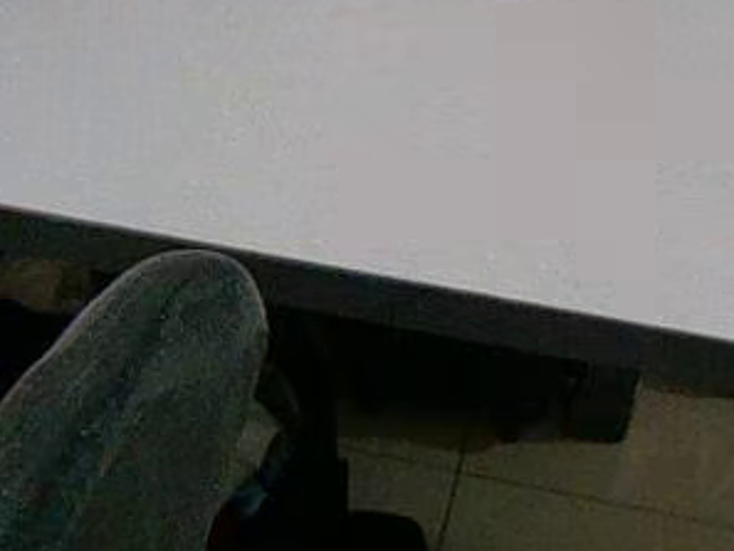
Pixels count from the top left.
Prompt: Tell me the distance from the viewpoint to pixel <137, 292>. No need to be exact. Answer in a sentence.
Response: Its depth is about 10 centimetres.

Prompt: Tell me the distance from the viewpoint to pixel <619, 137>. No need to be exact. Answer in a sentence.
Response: Its depth is about 31 centimetres.

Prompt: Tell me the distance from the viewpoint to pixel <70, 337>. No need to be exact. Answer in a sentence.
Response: Its depth is about 9 centimetres.

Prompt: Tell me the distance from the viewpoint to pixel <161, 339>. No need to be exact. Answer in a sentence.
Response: Its depth is about 9 centimetres.

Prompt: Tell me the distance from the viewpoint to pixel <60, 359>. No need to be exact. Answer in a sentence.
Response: Its depth is about 8 centimetres.

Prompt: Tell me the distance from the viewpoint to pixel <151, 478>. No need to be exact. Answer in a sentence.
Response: Its depth is about 8 centimetres.

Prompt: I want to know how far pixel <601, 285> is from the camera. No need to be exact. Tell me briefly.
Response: Roughly 25 centimetres from the viewpoint.

